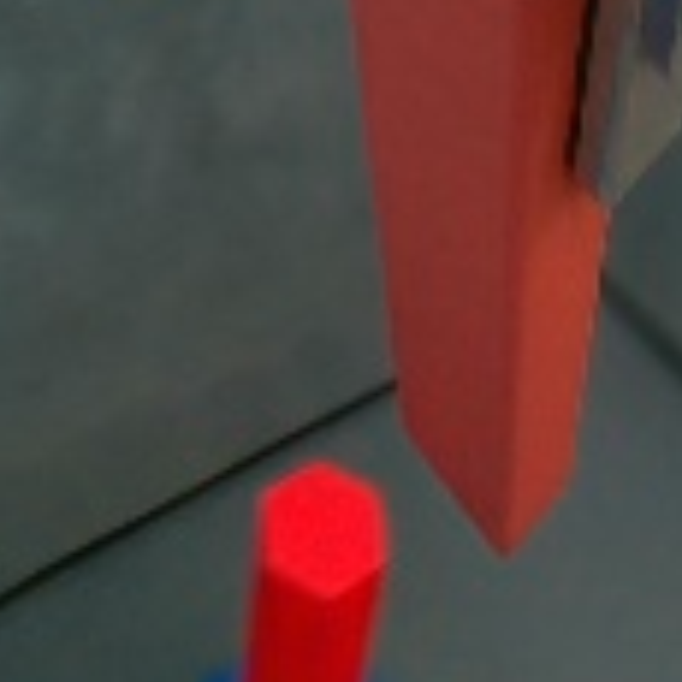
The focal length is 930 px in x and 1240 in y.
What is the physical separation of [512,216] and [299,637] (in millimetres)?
179

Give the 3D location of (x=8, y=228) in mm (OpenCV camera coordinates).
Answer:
(-152, -40, 446)

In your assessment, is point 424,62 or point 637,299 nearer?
point 424,62

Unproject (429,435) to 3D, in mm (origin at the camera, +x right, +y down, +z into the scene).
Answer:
(21, 17, 221)

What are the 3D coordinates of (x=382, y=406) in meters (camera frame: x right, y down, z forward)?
(0.026, 0.028, 0.560)

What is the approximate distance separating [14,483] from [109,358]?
0.06m

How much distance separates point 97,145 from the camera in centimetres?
47.0

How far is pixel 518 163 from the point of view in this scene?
126mm

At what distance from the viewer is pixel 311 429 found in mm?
539

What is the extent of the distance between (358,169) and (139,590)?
0.22 metres

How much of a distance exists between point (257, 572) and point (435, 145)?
6.80 inches

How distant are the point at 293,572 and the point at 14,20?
274mm

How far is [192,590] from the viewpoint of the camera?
1.524 feet

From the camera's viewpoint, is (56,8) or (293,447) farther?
(293,447)

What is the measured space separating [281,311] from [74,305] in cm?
11.2

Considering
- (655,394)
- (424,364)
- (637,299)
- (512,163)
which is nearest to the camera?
(512,163)

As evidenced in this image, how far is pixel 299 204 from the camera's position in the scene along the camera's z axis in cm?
53.0

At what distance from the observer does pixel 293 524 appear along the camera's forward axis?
0.965 feet

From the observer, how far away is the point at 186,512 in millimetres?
492

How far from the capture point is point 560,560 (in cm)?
50.7

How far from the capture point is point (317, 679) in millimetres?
299

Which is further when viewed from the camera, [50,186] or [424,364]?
[50,186]

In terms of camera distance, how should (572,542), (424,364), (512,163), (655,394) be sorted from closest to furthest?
(512,163) < (424,364) < (572,542) < (655,394)
